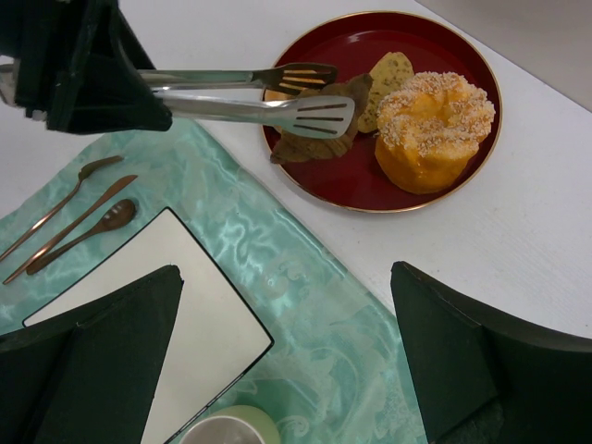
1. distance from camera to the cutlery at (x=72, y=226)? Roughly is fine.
~48 centimeters
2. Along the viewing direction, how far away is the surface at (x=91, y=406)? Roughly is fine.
~9 centimeters
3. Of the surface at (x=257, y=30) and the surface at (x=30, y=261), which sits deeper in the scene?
the surface at (x=257, y=30)
